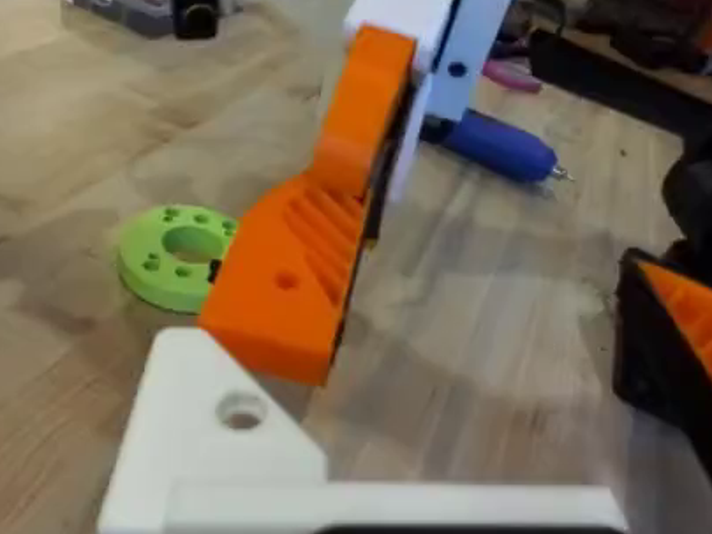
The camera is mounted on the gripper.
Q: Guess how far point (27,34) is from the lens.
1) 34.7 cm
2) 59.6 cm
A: 2
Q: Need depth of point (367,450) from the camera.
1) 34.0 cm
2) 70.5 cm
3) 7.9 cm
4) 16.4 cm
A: 1
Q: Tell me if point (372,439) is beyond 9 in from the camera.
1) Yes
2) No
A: 1
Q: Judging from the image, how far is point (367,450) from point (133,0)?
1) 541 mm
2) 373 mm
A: 1
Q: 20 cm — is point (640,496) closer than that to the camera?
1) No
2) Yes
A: 1
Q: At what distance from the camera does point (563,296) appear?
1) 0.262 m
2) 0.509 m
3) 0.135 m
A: 2
